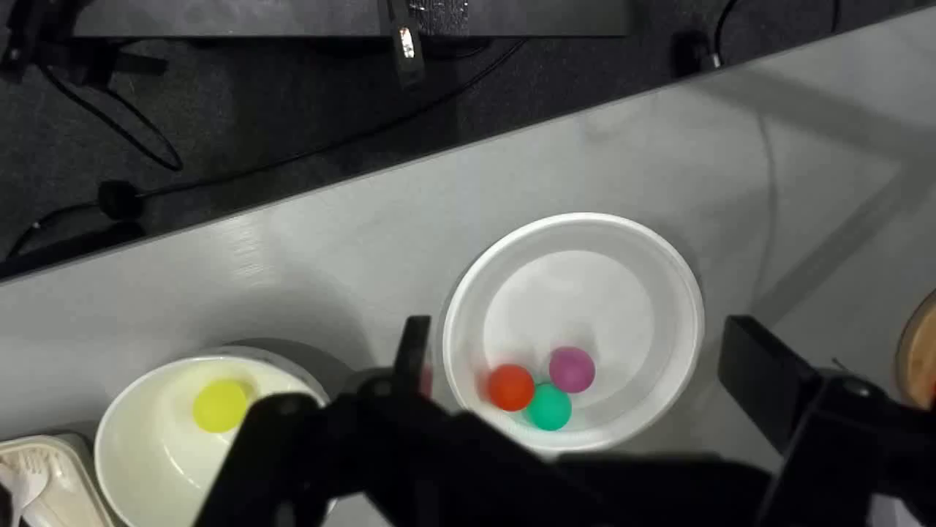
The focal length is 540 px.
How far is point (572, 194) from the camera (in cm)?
44.5
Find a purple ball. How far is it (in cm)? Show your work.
Location: (570, 363)
Opposite edges: (549, 369), (594, 369)
Apparent size = 594 − 549 = 45 px
Actual size ≈ 3.8 cm
Depth = focal length × actual size / apparent size = 540 × 3.8 / 45 = 45.6 cm
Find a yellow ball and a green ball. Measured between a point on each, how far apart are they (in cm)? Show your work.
Yellow ball: at (222, 400), depth ≈ 43.2 cm
Green ball: at (550, 405), depth ≈ 45.3 cm
Offset in the image plane ≈ 26.8 cm
Depth offset = 45.3 − 43.2 = 2.1 cm
Total distance = √(offset in the image plane² + depth offset²) = √(26.8² + 2.1²) = 26.9 cm
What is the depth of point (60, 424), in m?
0.453
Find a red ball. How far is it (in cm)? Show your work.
Location: (512, 386)
Opposite edges: (488, 387), (534, 387)
Apparent size = 534 − 488 = 46 px
Actual size ≈ 3.9 cm
Depth = focal length × actual size / apparent size = 540 × 3.9 / 46 = 45.8 cm
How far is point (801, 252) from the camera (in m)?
0.483
